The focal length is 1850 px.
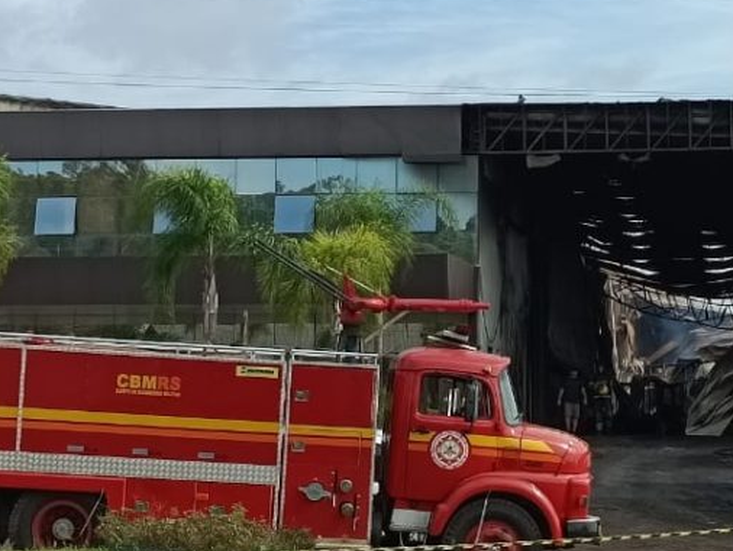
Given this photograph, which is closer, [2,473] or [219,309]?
[2,473]

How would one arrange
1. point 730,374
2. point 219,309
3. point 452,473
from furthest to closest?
point 730,374, point 219,309, point 452,473

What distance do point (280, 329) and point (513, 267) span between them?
11.4 metres

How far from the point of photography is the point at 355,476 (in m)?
21.0

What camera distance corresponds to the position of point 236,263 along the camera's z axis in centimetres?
5074

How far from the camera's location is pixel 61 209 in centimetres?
5238

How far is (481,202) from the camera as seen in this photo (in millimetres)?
52145

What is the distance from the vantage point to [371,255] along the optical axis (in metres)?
43.3

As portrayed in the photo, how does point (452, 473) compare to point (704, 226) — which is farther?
point (704, 226)

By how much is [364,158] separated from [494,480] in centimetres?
3139

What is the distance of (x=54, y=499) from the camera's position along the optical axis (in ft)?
69.2

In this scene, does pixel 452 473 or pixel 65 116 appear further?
pixel 65 116

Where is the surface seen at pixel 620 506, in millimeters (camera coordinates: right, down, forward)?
(4208, 3824, 30340)

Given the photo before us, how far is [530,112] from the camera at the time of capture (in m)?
50.3

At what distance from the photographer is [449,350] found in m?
21.6

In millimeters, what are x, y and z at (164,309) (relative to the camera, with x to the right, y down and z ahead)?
(-5367, 912, 49434)

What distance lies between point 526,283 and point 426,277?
11.9 metres

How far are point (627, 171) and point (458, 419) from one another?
3683 cm

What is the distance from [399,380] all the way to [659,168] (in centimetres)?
3538

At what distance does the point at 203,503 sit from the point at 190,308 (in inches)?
1175

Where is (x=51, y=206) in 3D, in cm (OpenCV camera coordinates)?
(-885, -193, 5249)

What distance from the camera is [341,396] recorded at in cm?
2106

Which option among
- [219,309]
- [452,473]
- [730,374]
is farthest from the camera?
[730,374]
